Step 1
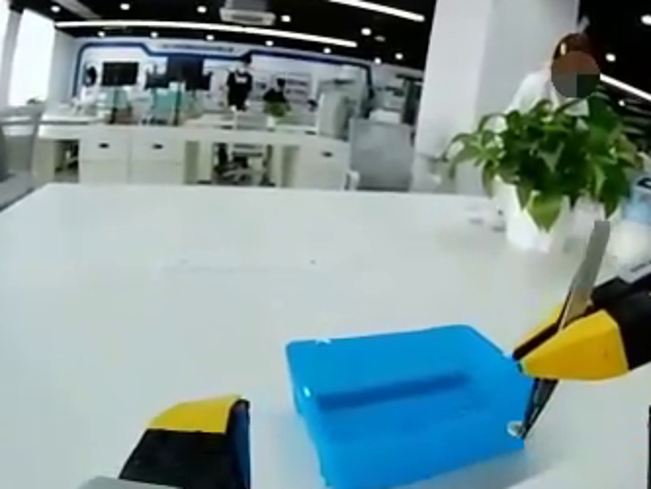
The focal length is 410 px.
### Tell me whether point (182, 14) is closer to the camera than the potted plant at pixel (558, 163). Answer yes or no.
No.

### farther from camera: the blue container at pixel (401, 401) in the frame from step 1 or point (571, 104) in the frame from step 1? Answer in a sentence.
That would be point (571, 104) in the frame from step 1.

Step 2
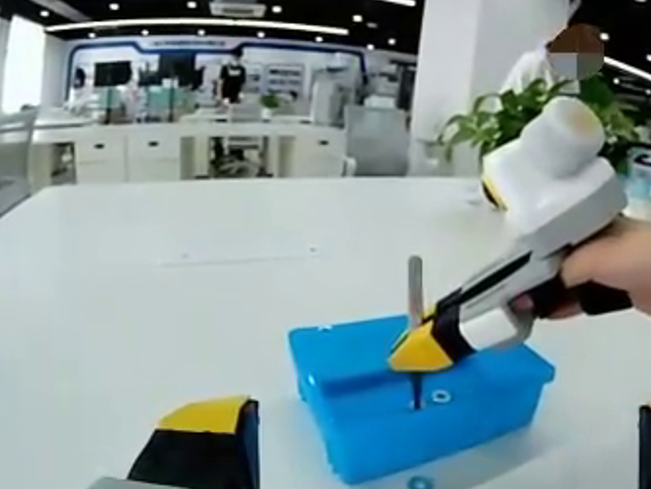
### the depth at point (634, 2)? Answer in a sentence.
It's 264.6 centimeters away.

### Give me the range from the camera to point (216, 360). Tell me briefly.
36.6 centimeters.

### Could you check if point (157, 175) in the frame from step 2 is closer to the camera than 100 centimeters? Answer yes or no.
No.

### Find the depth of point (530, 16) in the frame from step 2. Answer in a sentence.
It's about 252.6 centimeters away.

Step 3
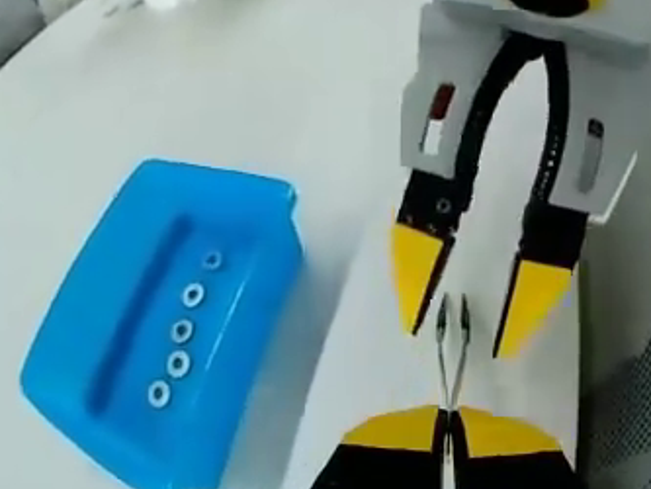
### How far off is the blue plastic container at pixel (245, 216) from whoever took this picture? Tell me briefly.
Approximately 25.4 centimeters.

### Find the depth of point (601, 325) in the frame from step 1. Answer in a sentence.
I'd estimate 14.4 centimeters.

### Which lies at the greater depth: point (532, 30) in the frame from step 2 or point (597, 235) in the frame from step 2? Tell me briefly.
point (532, 30) in the frame from step 2

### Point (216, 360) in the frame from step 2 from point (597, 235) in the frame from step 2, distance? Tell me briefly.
Estimated: 32.7 centimeters.

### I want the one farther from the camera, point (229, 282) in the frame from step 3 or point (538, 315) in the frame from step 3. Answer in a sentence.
Point (229, 282) in the frame from step 3 sits farther back.

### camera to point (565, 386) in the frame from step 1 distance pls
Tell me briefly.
Approximately 33.6 centimeters.

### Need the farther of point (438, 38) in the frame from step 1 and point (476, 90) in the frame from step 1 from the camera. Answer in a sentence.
That's point (438, 38) in the frame from step 1.

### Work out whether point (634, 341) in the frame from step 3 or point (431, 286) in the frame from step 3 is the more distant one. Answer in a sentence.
Point (634, 341) in the frame from step 3 is further away.

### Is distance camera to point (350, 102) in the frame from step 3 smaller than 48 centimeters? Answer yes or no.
Yes.

